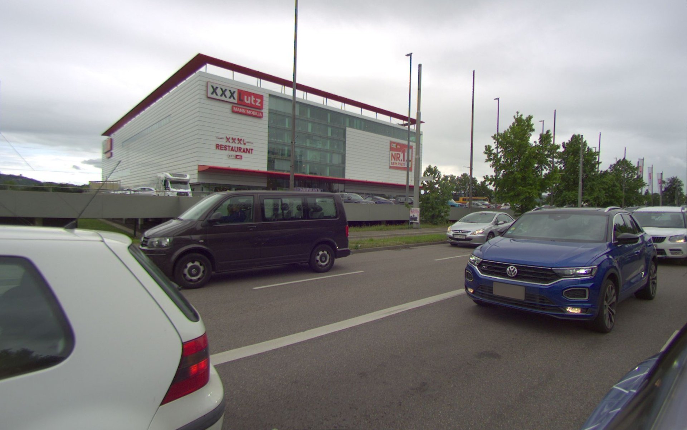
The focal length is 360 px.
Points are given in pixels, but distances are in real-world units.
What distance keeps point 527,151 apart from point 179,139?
69560 millimetres

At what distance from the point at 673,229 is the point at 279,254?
35.2 feet

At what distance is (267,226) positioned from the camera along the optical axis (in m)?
7.82

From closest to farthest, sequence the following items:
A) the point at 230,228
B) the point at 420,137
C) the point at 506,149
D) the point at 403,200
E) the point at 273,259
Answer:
the point at 230,228 → the point at 273,259 → the point at 420,137 → the point at 403,200 → the point at 506,149

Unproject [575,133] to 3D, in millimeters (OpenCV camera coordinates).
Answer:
(30071, -9481, 45046)

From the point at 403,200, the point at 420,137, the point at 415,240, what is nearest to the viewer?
the point at 415,240

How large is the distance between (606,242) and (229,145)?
76.1 metres

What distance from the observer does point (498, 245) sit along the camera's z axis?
16.9ft

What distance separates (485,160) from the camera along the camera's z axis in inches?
1382

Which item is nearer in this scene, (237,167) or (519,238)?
(519,238)

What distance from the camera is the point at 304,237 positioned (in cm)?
829

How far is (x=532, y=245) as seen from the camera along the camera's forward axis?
4867 millimetres

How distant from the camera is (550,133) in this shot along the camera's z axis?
32446 mm

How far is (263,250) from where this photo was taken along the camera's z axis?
7.72 meters

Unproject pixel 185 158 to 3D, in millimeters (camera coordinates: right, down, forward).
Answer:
(-32620, -10750, 75311)

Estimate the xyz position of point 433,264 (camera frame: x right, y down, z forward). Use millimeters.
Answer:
(2590, 1409, 9773)

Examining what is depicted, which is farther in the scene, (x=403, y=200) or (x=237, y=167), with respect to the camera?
(x=237, y=167)

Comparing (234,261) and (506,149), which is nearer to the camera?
(234,261)

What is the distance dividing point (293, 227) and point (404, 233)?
1069 centimetres

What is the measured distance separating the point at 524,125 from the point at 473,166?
12476 millimetres

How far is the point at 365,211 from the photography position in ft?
88.2

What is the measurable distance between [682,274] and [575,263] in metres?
6.34

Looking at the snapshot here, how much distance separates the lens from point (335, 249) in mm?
8968
